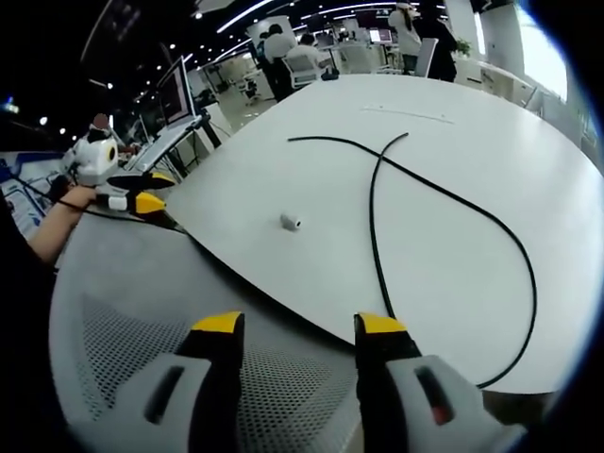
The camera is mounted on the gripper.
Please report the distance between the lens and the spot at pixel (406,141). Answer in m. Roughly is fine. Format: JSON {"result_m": 0.36}
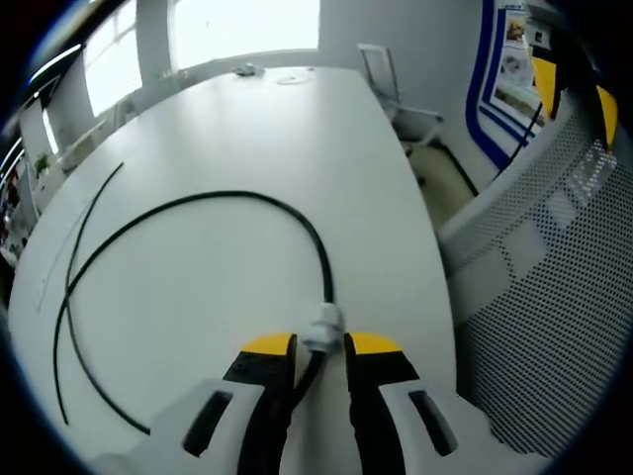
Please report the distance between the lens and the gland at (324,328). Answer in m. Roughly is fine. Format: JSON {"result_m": 0.11}
